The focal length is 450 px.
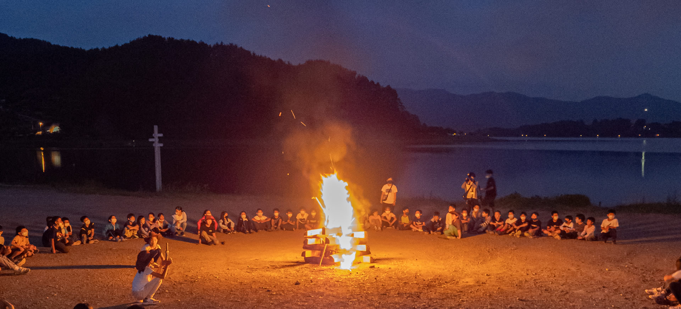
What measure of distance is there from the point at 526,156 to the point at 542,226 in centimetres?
5481

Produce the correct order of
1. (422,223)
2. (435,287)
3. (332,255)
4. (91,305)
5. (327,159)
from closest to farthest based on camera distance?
(91,305) < (435,287) < (332,255) < (422,223) < (327,159)

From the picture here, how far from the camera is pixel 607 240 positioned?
33.8 ft

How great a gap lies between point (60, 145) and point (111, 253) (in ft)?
250

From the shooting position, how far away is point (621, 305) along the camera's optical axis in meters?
5.92

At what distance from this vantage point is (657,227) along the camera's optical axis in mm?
12367

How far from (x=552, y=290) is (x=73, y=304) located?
6.71 metres

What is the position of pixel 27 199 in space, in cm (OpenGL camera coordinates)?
(-1158, -166, -1672)

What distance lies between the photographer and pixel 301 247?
10773 millimetres

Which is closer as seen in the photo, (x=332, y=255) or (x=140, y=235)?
(x=332, y=255)

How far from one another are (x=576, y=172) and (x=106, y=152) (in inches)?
2426

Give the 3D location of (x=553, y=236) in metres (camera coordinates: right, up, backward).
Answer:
(5.15, -1.97, -10.91)

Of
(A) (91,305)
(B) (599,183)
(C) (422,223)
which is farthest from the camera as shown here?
(B) (599,183)

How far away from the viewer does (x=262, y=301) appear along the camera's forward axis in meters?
6.10

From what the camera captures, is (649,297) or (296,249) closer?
(649,297)

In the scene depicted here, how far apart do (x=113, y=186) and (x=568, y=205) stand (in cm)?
2497

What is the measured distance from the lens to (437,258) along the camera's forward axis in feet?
30.8

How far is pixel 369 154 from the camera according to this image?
72.2 m

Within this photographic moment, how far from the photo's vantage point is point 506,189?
94.6ft

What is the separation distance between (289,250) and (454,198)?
1462 cm

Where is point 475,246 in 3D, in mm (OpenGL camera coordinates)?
(3134, -2132, -10453)

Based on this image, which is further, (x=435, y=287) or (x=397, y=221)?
(x=397, y=221)

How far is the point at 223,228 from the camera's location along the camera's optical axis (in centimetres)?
1208
